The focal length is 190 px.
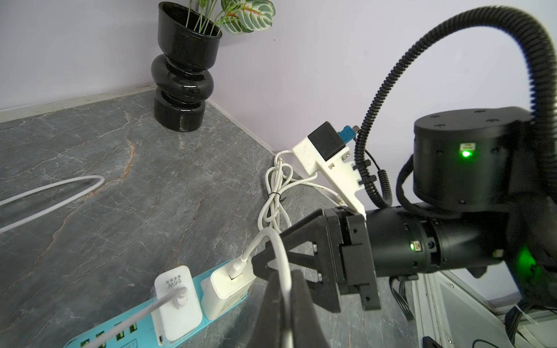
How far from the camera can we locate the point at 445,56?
1.160ft

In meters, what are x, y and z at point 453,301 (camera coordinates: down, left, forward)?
(0.287, -0.409, 0.459)

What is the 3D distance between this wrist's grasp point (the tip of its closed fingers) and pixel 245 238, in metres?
0.240

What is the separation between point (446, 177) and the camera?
120 mm

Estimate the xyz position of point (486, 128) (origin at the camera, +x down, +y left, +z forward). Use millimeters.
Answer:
(-22, -111, 104)

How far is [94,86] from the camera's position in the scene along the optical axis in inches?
14.70

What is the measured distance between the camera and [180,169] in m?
0.345

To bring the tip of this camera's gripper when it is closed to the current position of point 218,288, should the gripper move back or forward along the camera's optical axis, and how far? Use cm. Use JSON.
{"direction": "forward", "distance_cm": 7.8}

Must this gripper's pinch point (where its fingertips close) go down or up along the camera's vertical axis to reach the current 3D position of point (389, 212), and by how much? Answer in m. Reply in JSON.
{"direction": "up", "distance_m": 0.019}

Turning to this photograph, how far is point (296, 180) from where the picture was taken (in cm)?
47.4

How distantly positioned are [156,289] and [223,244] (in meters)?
0.139

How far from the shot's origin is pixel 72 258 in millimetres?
214

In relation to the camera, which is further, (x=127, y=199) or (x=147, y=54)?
(x=147, y=54)

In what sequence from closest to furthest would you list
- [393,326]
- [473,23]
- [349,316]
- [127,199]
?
[473,23], [127,199], [349,316], [393,326]

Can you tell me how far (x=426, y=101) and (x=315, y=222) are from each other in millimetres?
390

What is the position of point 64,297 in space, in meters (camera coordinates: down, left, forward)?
(0.118, 0.216, 0.195)

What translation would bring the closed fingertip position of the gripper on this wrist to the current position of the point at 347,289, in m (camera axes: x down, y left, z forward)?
(0.032, -0.050, 0.049)

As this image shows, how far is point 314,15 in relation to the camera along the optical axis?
397mm

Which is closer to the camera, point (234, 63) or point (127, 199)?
point (127, 199)

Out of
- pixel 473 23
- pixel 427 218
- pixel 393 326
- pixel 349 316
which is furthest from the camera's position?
pixel 393 326

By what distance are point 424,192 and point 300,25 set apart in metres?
0.417

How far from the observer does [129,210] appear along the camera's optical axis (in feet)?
0.884

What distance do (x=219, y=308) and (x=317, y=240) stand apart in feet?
0.377

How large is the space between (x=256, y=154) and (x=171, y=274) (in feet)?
1.046

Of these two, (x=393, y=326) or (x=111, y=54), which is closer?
(x=393, y=326)

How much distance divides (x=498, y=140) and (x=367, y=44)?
36.2cm

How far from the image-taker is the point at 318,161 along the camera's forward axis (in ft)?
0.575
